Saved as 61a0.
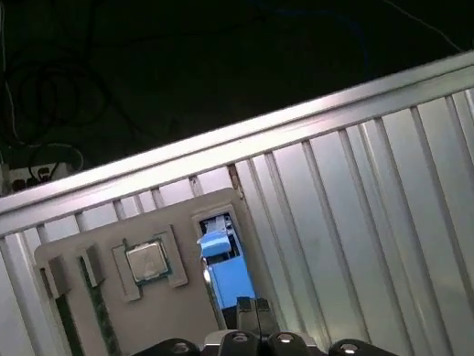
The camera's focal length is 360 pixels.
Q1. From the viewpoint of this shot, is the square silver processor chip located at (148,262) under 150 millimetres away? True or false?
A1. False

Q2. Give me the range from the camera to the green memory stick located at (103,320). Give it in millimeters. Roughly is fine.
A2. Approximately 332 millimetres.

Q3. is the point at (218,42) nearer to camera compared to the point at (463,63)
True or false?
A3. False

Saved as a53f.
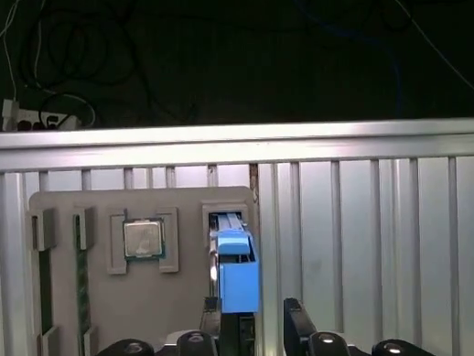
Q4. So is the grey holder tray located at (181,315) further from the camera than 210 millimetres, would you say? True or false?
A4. True

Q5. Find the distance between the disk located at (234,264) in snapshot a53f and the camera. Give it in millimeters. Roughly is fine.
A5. Looks like 189 millimetres.

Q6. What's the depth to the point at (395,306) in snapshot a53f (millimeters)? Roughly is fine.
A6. 358 millimetres.

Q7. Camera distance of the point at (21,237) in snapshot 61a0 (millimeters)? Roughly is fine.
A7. Depth: 350 millimetres.

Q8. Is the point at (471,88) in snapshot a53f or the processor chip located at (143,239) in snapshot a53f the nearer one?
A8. The processor chip located at (143,239) in snapshot a53f, by the look of it.

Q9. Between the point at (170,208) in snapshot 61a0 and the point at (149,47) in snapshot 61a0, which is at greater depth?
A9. The point at (149,47) in snapshot 61a0 lies farther out.

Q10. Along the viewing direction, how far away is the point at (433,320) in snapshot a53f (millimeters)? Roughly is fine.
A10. That's 361 millimetres.

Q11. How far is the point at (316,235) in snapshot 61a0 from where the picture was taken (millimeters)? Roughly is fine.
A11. Approximately 368 millimetres.

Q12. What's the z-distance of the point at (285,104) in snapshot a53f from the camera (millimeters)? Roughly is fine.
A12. Its depth is about 1178 millimetres.

